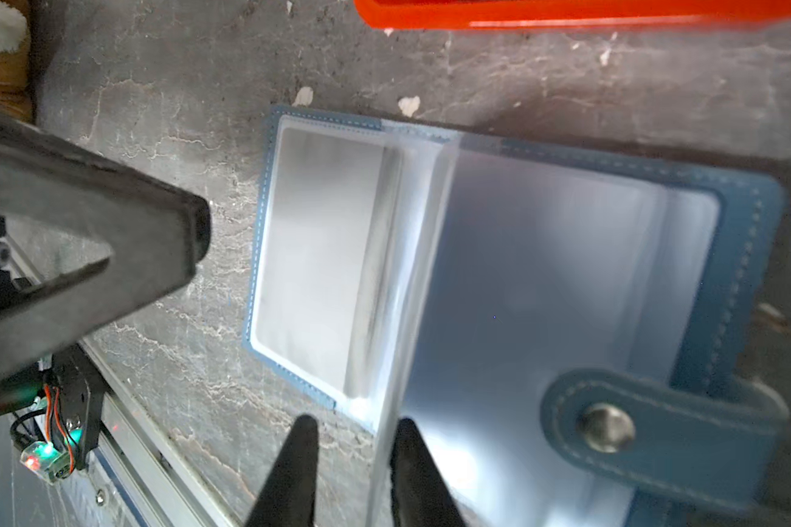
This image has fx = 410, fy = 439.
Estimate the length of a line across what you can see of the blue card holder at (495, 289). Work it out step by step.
Actual size ≈ 15.7 cm
Opposite edges: (246, 322), (731, 372)
Size in pixels = √((731 - 246)² + (372 - 322)²) = 488 px
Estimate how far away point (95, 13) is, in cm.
30.1
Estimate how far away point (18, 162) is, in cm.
7.2
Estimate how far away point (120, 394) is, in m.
0.28
